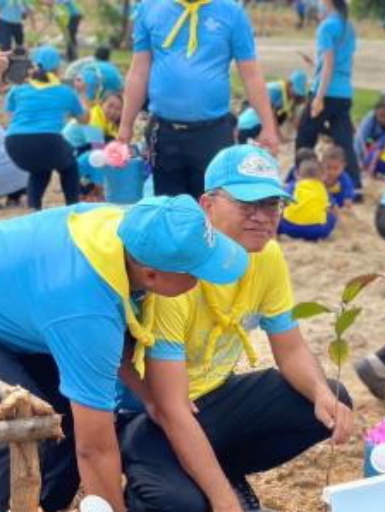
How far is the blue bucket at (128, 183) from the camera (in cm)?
701.6
